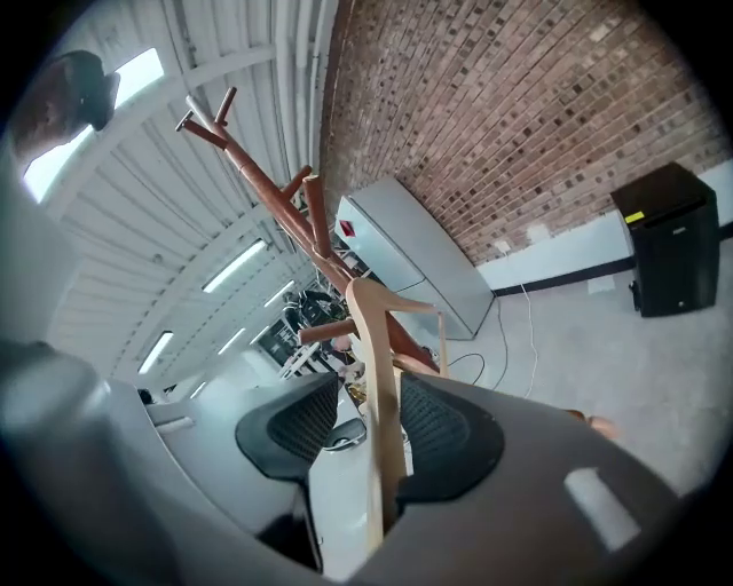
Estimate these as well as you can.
1. For this image, is the camera closer to pixel <387, 149> or not, when compared with pixel <244, 242>?
Yes
2. From where this photo was taken, how far away is pixel <522, 282>? Report lengths in centimetres.
112 cm
3. Can you tell how far pixel <305, 238> is from the camera? Report lengths in centimetres.
21 cm
4. Pixel <526, 263> further away than pixel <237, 353>?
No
